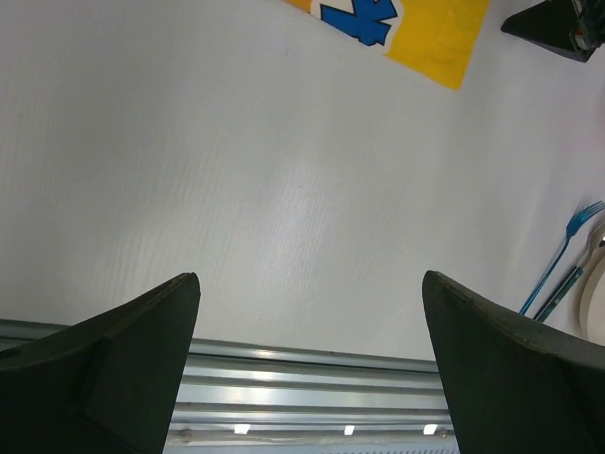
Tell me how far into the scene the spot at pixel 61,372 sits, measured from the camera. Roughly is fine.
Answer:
I'd say 69 millimeters.
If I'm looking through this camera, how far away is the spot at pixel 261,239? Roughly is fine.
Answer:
The spot at pixel 261,239 sits about 370 millimeters away.
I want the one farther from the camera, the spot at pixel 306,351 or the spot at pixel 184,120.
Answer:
The spot at pixel 306,351, I'd say.
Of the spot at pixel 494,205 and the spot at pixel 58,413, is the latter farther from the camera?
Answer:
No.
